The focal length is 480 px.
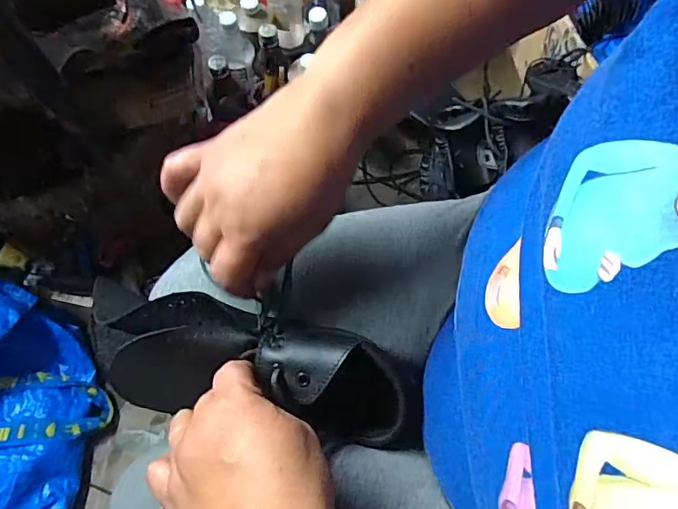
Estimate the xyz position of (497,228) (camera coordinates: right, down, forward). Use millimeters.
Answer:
(83, -14, 254)

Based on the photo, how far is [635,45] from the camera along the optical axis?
0.16 meters

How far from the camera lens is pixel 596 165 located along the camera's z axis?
17.0 cm

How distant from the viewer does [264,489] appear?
22.4 cm

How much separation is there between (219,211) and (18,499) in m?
0.60

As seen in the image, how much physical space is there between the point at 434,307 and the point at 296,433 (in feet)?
0.46

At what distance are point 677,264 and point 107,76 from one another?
57.4 cm

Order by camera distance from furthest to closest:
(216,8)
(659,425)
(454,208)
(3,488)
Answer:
(216,8), (3,488), (454,208), (659,425)

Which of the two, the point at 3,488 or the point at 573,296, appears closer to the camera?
the point at 573,296

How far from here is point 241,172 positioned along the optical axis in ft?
0.87

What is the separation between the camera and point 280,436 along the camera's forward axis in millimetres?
240

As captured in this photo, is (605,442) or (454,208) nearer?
(605,442)

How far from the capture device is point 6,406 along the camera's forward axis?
2.144ft

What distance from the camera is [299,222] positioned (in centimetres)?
27.4

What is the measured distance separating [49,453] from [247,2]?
2.471 ft

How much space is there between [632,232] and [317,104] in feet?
0.52

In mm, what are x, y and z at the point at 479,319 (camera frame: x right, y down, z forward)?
(69, 32, 238)

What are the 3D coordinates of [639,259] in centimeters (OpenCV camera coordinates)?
(9.6, 0.2, 15.4)

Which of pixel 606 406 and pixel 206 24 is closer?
pixel 606 406

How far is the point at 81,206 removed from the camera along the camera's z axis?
561 millimetres

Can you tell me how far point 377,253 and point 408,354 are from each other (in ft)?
0.25

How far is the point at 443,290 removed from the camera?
34.0 centimetres

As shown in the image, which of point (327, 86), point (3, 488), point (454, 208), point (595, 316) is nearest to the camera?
point (595, 316)
